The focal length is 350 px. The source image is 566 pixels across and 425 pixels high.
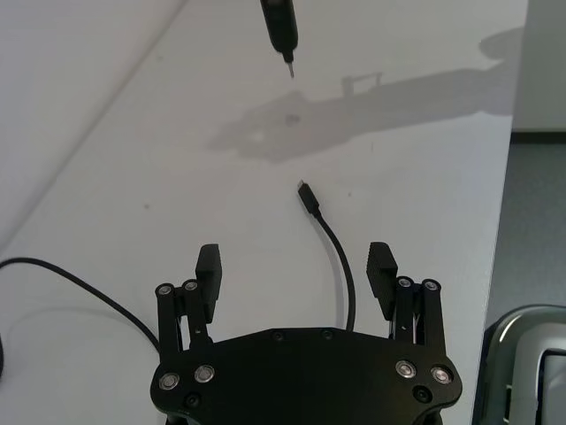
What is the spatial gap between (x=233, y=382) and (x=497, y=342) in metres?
0.807

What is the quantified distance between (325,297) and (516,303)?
0.871m

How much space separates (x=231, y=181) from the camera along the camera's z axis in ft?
1.181

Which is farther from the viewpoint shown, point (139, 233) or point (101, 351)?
point (139, 233)

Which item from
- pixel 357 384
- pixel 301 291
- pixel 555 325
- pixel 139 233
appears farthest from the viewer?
pixel 555 325

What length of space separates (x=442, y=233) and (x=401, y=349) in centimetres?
19.5

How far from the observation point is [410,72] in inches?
15.80

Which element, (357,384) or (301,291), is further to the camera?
(301,291)

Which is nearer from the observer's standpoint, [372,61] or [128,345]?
[128,345]

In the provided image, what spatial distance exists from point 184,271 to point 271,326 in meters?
0.095

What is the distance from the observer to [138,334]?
280 mm

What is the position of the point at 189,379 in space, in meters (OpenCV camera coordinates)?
(-0.027, 0.048, 0.101)

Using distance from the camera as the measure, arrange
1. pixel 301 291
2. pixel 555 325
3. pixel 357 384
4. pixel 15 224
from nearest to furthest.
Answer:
1. pixel 357 384
2. pixel 301 291
3. pixel 15 224
4. pixel 555 325

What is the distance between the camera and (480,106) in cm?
35.0

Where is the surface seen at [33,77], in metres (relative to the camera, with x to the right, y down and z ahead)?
(-0.307, -0.168, 0.424)

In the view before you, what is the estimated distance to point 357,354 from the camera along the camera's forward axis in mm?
107

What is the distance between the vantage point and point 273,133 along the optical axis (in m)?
0.384

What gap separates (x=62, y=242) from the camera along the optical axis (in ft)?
1.223

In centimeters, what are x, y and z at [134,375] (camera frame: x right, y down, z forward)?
(-11.1, 12.2, 26.1)

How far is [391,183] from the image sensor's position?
31.5 cm

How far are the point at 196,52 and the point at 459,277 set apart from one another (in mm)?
483

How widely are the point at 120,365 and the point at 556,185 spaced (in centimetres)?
128.3

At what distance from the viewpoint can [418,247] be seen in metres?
0.275
